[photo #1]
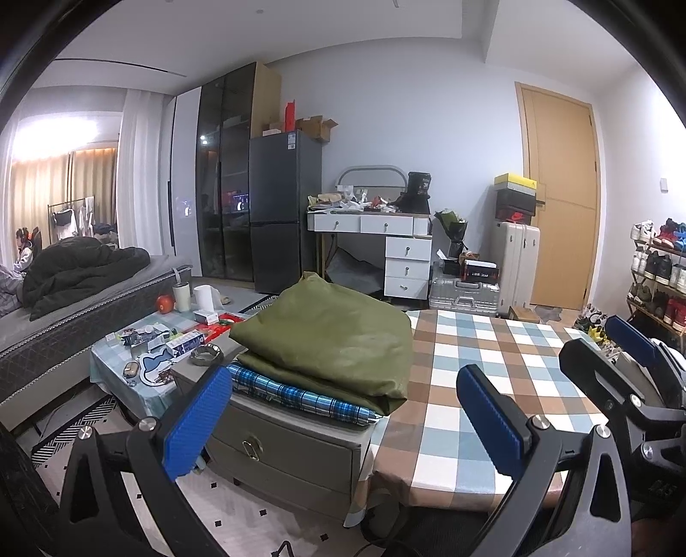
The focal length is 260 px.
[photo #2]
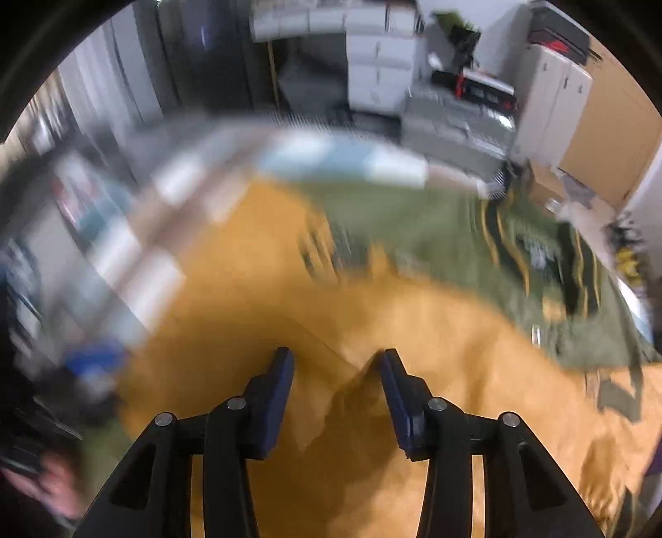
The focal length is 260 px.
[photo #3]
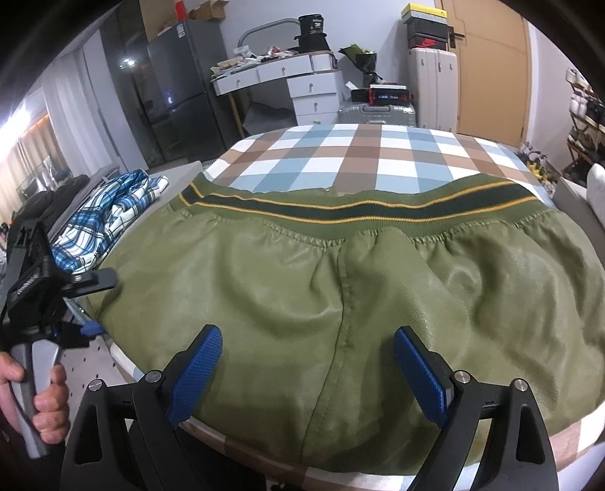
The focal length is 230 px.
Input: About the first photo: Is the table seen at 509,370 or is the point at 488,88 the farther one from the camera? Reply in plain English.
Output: The point at 488,88 is the more distant one.
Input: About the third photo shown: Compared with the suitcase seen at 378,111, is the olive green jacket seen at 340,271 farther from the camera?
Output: No.
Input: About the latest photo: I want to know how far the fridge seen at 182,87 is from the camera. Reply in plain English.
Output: Estimated at 4.1 ft.
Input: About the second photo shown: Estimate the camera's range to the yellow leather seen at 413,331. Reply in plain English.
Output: I'd say 0.4 ft.
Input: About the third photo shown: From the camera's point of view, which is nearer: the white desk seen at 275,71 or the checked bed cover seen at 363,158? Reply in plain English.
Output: The checked bed cover is nearer the lens.
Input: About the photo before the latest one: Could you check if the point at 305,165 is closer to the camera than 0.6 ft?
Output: No.
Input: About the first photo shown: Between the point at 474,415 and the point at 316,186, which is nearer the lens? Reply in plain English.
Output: The point at 474,415 sits closer.
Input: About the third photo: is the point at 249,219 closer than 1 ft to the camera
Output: Yes.
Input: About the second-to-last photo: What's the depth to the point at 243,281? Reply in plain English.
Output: That's 0.5 ft.
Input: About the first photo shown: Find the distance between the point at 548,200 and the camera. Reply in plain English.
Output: It's roughly 5.4 ft from the lens.
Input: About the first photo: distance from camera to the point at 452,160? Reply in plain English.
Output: Its depth is about 6.0 ft.
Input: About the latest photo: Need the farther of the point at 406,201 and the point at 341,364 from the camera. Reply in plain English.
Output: The point at 406,201, it's more distant.
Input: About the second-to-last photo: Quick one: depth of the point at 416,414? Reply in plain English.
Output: Roughly 0.2 ft from the viewpoint.
